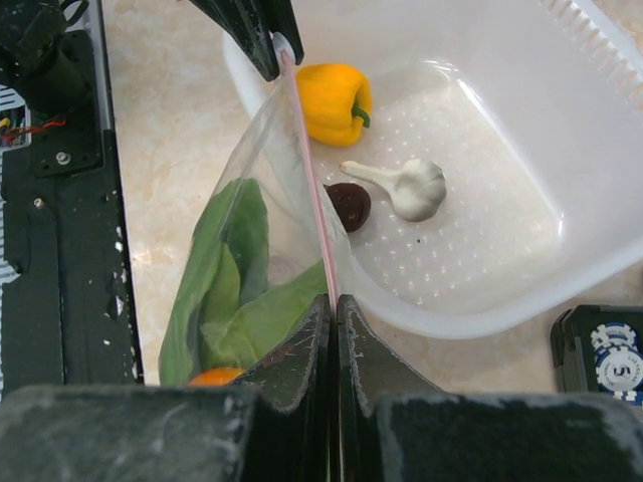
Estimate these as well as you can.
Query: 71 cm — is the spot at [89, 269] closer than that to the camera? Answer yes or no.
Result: yes
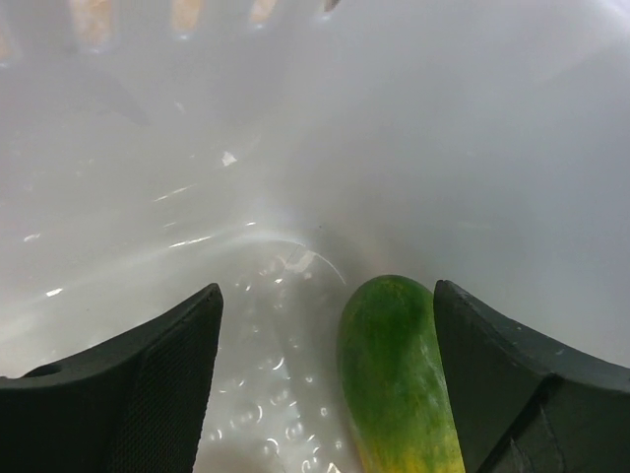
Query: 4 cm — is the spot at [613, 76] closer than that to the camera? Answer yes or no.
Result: no
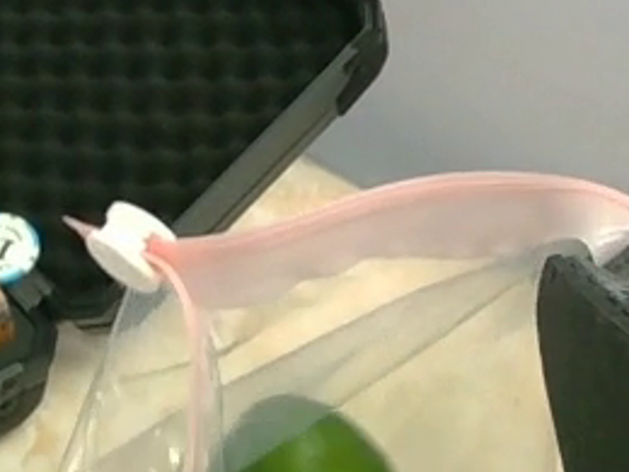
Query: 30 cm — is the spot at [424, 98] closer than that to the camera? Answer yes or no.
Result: no
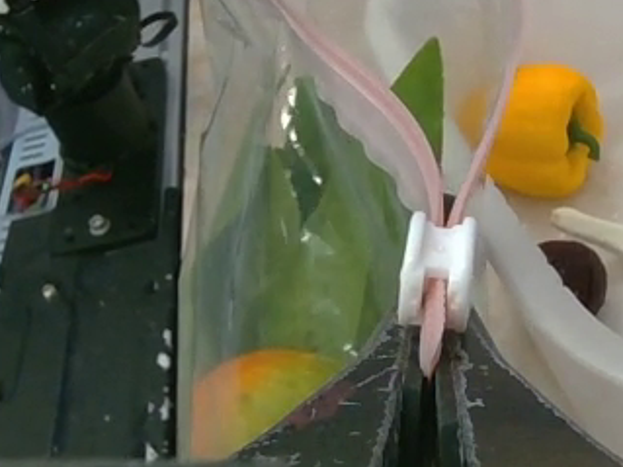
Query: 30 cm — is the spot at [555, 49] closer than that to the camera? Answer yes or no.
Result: no
